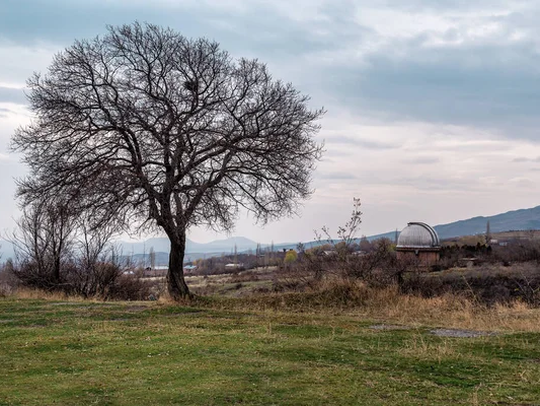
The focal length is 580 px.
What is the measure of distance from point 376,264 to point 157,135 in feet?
33.4

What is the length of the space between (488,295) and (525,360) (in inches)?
886

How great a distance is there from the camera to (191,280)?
7328 cm

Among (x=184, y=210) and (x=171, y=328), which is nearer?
(x=171, y=328)

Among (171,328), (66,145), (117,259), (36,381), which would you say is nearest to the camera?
(36,381)

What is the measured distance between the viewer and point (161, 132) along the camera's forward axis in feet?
64.9

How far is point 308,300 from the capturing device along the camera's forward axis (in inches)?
796

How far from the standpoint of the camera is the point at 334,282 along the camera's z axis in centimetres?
2106

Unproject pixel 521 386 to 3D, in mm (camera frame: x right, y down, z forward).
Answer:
(3291, 2396, 7638)

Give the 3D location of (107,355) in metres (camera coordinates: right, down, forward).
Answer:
(-2.80, 2.63, 9.94)

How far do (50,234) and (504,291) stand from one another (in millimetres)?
24544

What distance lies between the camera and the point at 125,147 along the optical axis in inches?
795

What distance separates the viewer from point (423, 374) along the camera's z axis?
852 centimetres

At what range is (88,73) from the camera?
20007 mm

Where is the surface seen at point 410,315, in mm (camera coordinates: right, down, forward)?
(4196, 3337, 17323)

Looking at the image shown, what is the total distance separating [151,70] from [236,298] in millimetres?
9042

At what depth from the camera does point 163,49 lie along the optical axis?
20.5 metres

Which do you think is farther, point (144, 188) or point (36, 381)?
point (144, 188)

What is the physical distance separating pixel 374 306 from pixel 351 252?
587cm

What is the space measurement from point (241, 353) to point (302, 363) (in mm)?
1284

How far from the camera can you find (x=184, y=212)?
19237 mm

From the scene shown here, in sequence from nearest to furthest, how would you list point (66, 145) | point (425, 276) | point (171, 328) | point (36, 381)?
point (36, 381) → point (171, 328) → point (66, 145) → point (425, 276)

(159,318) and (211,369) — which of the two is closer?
(211,369)
